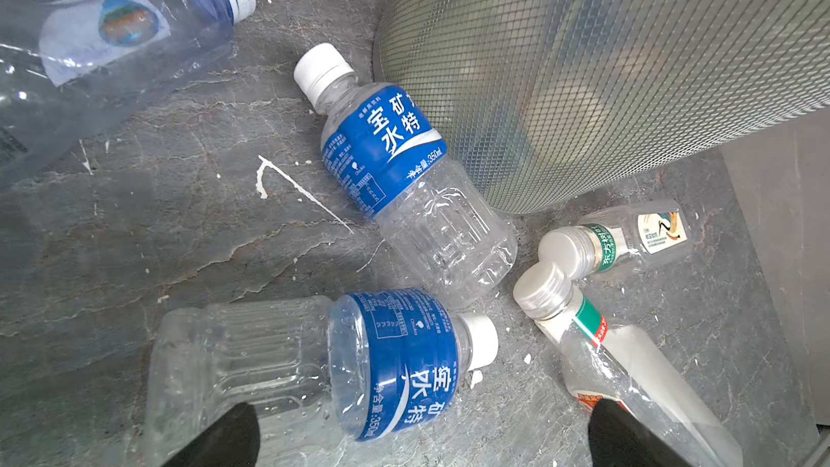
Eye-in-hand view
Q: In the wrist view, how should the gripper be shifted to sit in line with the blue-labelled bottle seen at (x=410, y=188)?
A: left 6 mm, up 24 mm
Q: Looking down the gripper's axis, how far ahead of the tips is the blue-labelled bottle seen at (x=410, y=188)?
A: about 114 mm
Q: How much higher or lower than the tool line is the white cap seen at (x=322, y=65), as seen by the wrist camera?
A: up 80 mm
